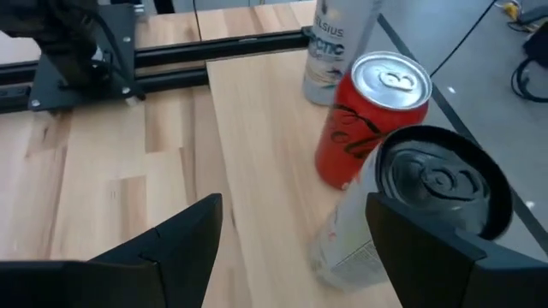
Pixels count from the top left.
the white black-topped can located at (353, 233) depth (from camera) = 6.0 inches
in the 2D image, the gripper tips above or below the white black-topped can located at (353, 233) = Above
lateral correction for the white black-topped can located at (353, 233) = Right
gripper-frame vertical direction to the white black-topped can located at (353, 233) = Down
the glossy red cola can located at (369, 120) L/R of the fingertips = Right
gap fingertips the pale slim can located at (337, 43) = 7.7 inches
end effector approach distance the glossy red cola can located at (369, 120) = 3.3 inches
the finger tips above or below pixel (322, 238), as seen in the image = Above
